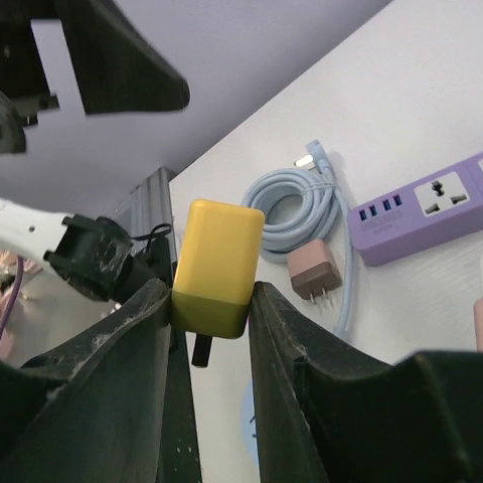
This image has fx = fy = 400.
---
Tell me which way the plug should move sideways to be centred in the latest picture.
left
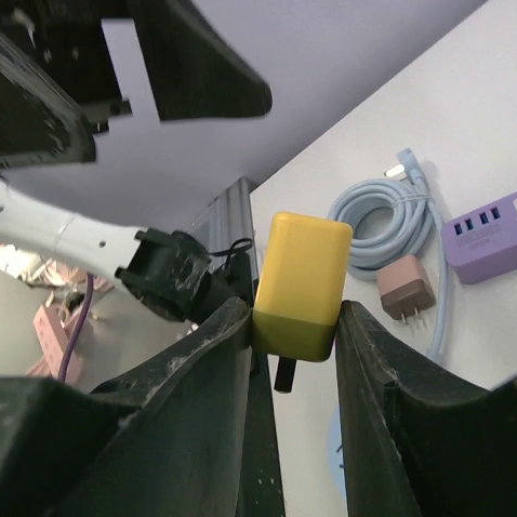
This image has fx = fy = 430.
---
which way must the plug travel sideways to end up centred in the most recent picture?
left
